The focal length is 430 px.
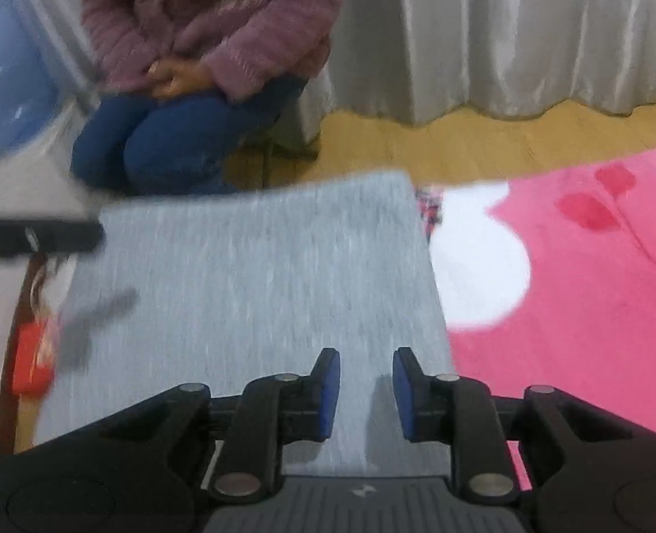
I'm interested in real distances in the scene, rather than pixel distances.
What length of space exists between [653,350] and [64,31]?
115.6 centimetres

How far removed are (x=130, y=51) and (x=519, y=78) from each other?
96.9 cm

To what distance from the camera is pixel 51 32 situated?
2.421 feet

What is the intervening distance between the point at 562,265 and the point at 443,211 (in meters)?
0.09

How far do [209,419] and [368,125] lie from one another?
1.15m

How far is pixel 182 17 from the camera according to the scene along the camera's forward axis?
1.971 ft

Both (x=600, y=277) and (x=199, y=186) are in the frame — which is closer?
(x=600, y=277)

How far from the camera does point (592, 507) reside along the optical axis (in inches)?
1.69

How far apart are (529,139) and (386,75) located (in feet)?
1.36

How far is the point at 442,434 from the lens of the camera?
0.09 meters

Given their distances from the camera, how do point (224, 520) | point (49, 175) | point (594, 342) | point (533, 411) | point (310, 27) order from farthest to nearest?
point (49, 175) > point (310, 27) > point (594, 342) > point (533, 411) > point (224, 520)

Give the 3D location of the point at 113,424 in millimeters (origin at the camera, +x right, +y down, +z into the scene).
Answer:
(-41, 30, 71)

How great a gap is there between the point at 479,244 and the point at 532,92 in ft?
3.44

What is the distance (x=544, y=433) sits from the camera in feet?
0.23

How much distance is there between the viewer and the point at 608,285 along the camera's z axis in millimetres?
229

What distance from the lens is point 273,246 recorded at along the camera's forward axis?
222mm

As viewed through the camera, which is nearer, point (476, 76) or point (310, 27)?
point (310, 27)

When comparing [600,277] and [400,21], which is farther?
[400,21]

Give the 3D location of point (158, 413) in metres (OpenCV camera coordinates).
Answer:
(-0.034, 0.030, 0.079)

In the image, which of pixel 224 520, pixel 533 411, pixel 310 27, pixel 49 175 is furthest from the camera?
pixel 49 175

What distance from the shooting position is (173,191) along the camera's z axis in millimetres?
608

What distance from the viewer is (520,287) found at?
0.24 metres

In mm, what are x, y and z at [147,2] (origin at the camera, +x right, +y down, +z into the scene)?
(-307, -429, 567)
